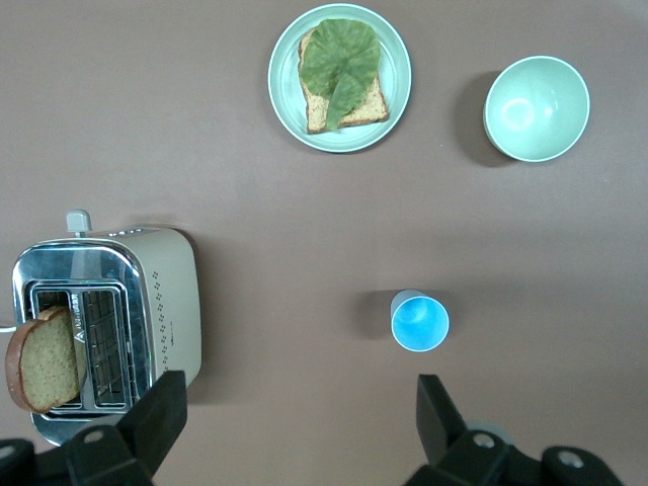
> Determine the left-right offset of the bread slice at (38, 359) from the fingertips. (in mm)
299 millimetres to the left.
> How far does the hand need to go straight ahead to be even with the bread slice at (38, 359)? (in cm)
~24.6 centimetres.
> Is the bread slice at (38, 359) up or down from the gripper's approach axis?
Down.
